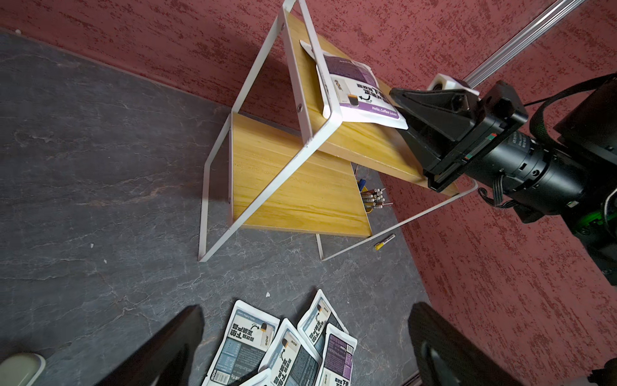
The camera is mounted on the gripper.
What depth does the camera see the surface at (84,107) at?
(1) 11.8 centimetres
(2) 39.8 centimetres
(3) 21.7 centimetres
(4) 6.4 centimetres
(2)
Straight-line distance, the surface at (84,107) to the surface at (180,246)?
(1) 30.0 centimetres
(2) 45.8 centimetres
(1)
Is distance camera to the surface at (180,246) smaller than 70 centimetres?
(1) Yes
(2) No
(1)
